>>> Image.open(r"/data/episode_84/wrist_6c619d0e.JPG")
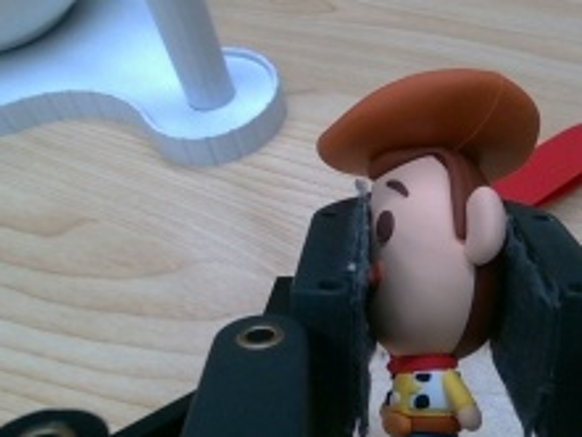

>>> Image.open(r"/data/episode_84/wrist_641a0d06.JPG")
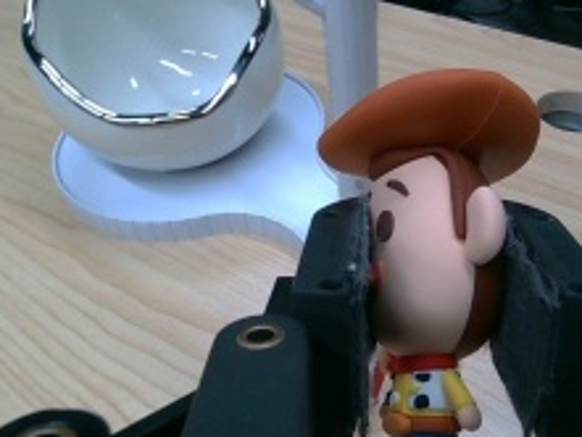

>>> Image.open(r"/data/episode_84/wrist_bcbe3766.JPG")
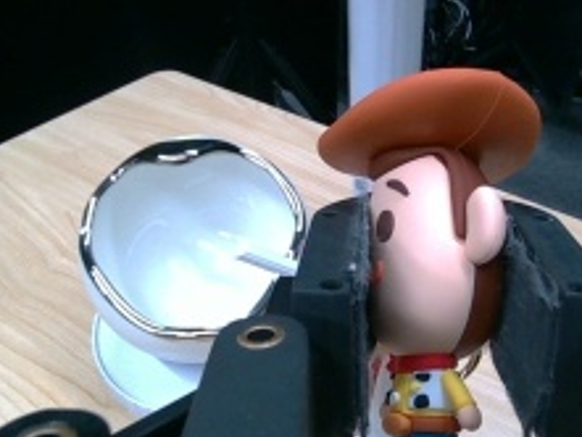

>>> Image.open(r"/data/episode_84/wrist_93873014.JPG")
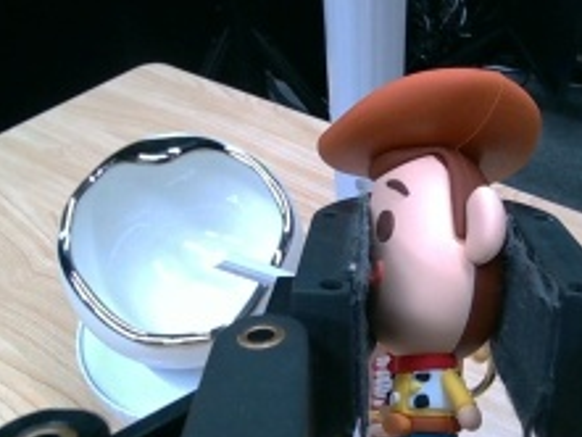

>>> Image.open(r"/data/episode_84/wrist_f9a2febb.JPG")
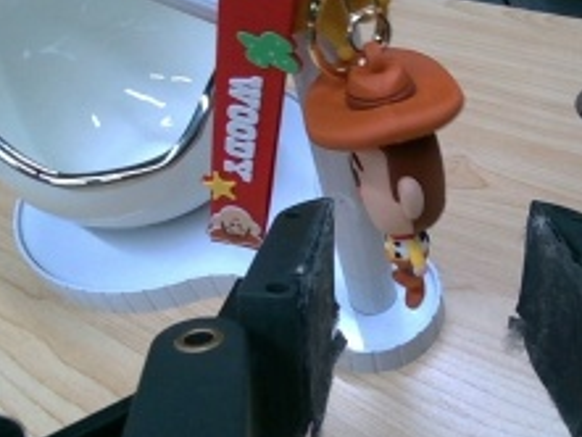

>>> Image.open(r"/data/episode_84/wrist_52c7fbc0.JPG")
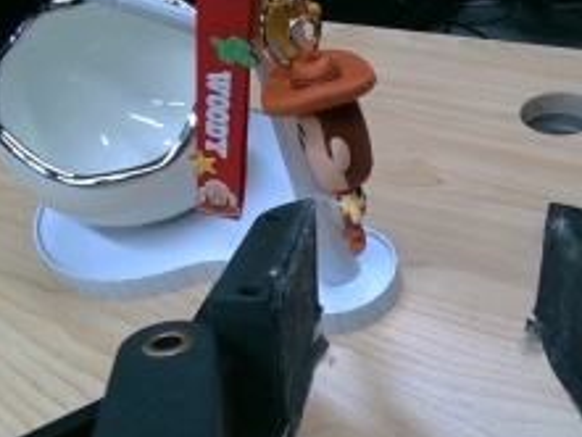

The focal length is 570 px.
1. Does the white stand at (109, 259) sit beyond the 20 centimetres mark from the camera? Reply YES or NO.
YES
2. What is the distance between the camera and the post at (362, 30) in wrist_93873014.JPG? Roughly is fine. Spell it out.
thirteen centimetres
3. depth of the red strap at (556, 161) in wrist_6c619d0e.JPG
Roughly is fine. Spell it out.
nineteen centimetres
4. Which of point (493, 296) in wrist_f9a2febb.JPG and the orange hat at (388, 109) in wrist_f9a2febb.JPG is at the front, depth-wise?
the orange hat at (388, 109) in wrist_f9a2febb.JPG
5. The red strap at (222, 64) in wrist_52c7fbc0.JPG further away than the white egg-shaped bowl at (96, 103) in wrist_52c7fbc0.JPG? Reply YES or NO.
NO
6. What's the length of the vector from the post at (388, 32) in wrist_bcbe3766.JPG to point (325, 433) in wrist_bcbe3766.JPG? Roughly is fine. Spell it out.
ten centimetres
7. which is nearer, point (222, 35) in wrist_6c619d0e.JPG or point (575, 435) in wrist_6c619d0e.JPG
point (575, 435) in wrist_6c619d0e.JPG
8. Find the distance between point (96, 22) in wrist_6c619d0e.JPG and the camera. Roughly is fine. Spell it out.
thirty centimetres
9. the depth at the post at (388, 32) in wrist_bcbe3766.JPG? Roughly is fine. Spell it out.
fourteen centimetres
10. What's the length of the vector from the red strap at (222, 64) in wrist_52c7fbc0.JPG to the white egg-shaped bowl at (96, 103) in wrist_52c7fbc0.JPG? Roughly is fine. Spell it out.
twenty centimetres
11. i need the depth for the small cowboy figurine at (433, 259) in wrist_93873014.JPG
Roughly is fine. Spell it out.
nine centimetres
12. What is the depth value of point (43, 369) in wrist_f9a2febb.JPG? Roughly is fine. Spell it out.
twenty-seven centimetres
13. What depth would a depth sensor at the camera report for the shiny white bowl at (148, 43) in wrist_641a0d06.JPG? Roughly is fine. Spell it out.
thirty-seven centimetres
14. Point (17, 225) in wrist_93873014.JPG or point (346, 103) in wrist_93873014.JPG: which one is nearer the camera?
point (346, 103) in wrist_93873014.JPG
